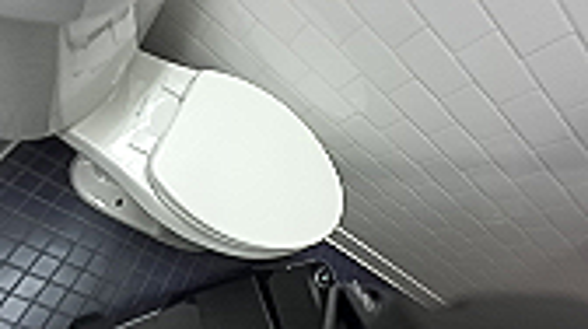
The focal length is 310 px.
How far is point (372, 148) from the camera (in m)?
0.84
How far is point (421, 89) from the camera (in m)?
0.65
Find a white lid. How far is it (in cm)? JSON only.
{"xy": [243, 173], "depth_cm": 63.1}
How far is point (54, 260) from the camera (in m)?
0.77
